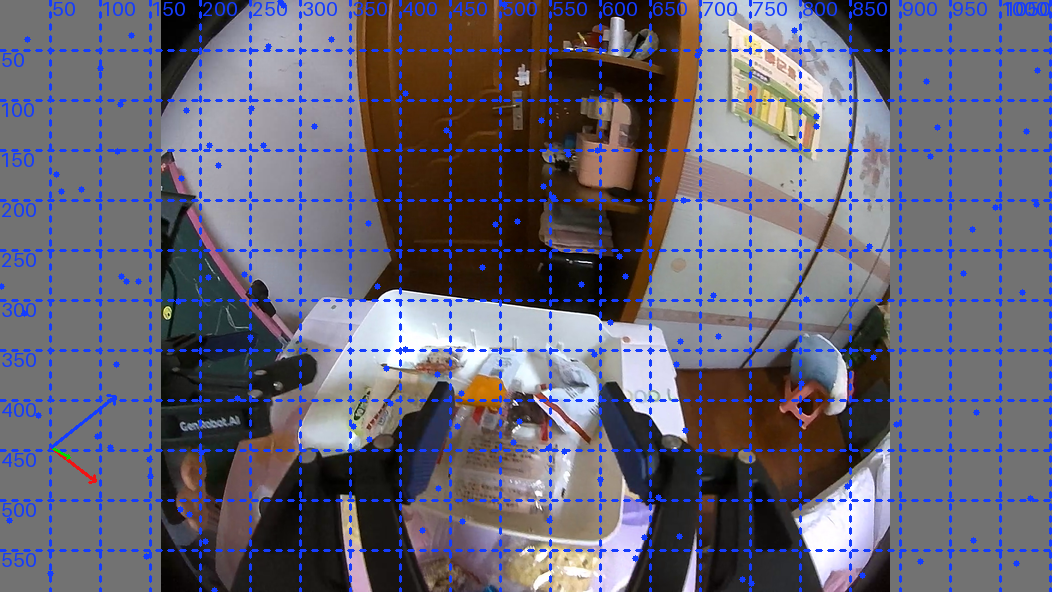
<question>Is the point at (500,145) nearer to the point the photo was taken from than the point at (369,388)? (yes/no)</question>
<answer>no</answer>
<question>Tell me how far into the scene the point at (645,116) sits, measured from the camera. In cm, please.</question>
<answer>59.5 cm</answer>
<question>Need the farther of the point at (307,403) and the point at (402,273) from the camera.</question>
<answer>the point at (402,273)</answer>
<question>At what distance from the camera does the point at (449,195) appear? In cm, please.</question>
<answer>131.9 cm</answer>
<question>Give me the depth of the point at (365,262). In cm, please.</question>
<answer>132.7 cm</answer>
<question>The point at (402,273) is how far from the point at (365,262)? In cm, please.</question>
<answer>31.8 cm</answer>
